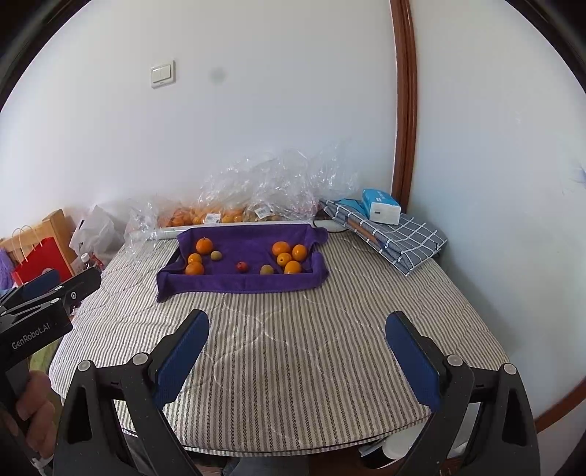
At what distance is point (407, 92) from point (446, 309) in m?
0.674

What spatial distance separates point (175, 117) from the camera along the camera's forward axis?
1.807ft

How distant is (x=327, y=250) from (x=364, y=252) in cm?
9.0

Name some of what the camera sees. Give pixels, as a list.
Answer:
- red paper bag (40, 260)
- clear plastic bags (256, 190)

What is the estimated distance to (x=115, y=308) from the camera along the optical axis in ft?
1.186

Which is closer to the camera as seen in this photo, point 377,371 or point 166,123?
point 377,371

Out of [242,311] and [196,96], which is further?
[196,96]

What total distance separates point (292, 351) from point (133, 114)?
0.835 metres

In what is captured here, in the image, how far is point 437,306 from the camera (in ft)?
1.221

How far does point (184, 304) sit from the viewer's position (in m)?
0.390

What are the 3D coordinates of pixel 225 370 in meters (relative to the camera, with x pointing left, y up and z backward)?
(0.104, -0.176, -0.283)

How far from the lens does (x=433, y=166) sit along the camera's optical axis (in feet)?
1.852

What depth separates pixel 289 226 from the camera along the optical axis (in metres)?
0.576

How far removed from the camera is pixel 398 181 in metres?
0.731

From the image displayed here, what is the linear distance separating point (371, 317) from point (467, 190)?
16.40 inches

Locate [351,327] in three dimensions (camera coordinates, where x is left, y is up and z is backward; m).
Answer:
(-0.090, -0.129, -0.347)

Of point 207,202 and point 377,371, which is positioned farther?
point 207,202

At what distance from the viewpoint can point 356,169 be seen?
0.724 meters
